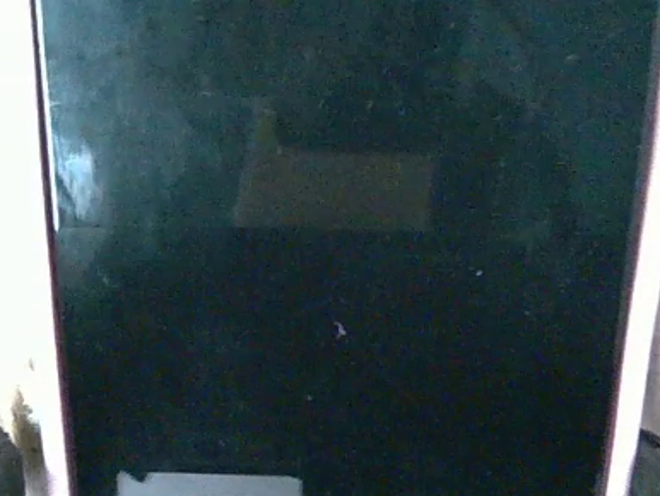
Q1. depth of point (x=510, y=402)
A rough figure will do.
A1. Its depth is about 0.09 meters.

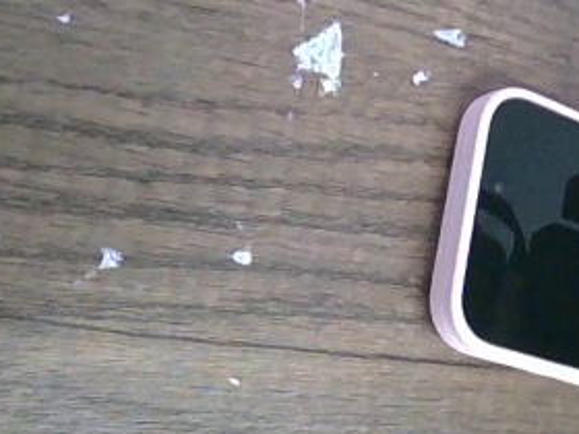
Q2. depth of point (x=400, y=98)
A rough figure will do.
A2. Its depth is about 0.22 meters.

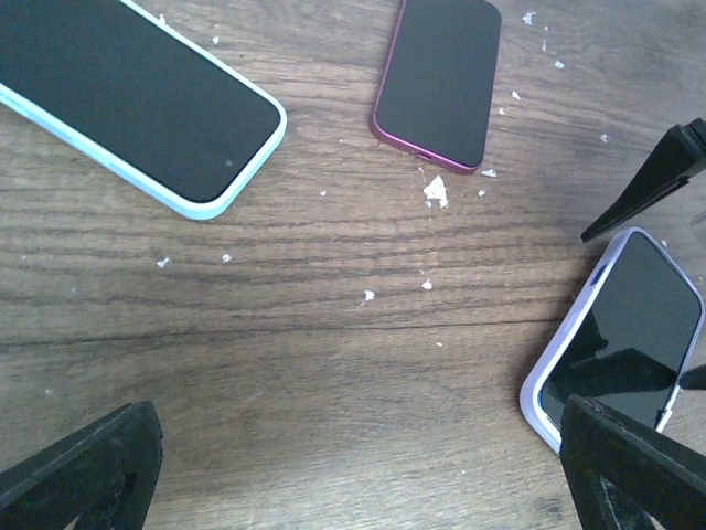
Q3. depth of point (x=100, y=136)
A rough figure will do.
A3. Its depth is about 0.18 meters.

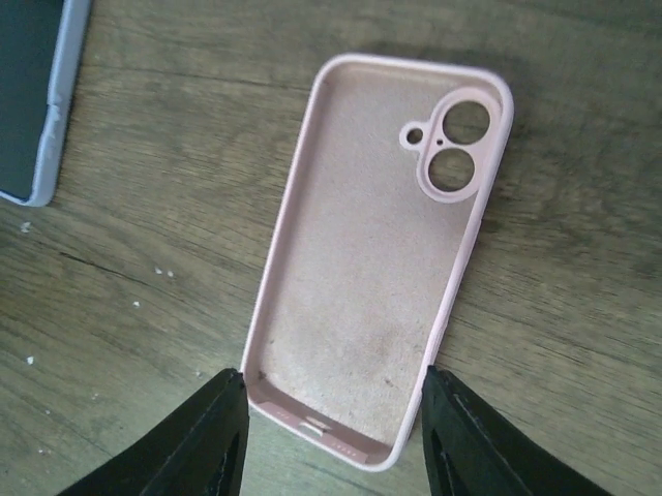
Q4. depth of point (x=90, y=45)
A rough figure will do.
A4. Its depth is about 0.23 meters.

